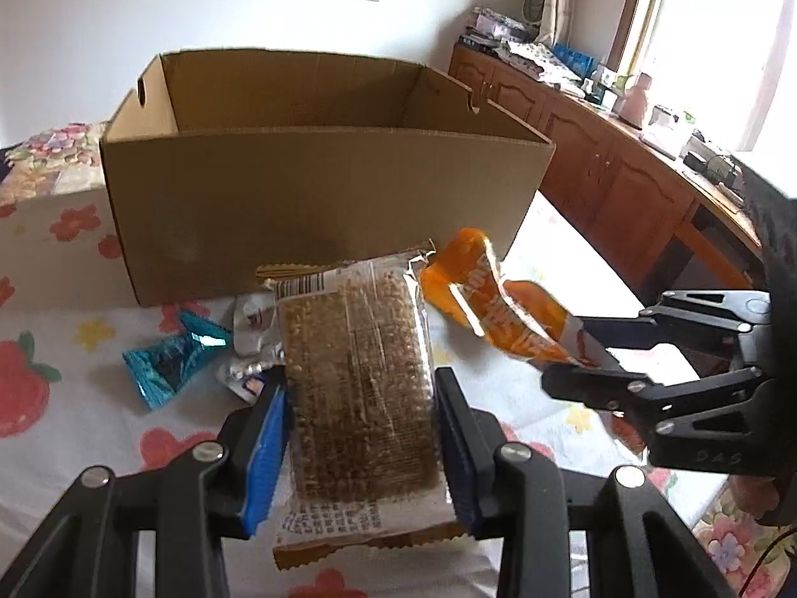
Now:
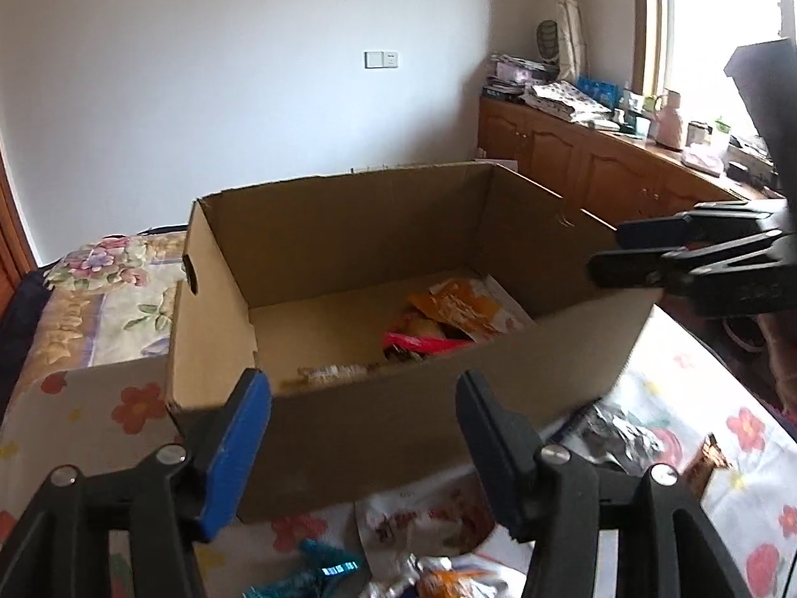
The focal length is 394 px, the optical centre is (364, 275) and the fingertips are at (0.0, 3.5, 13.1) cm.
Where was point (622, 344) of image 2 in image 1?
[507, 208]
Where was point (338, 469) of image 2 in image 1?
[224, 239]
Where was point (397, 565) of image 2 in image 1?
[258, 343]
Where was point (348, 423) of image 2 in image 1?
[237, 177]
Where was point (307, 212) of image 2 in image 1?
[244, 73]
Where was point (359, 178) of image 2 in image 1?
[295, 55]
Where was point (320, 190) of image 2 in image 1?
[260, 59]
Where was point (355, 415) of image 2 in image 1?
[243, 170]
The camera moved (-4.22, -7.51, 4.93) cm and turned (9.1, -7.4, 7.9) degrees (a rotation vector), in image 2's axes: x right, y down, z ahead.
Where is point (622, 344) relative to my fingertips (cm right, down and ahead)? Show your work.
In image 1: (507, 208)
Lens distortion: too large to triangulate
Depth by eye ≈ 23.1 cm
Right of the camera ≈ 18.2 cm
Down from the camera ≈ 4.9 cm
Offset = (right, down, depth) - fingertips = (18.2, 4.9, 23.1) - (0.0, 3.5, 13.1) = (18.2, 1.4, 10.0) cm
Would the fingertips close on that exact spot? no
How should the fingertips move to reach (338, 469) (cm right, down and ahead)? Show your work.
In image 1: (224, 239)
Lens distortion: too large to triangulate
Depth by eye ≈ 18.4 cm
Right of the camera ≈ -1.3 cm
Down from the camera ≈ 10.0 cm
Offset = (right, down, depth) - fingertips = (-1.3, 10.0, 18.4) - (0.0, 3.5, 13.1) = (-1.3, 6.5, 5.3) cm
Would the fingertips close on that exact spot? no
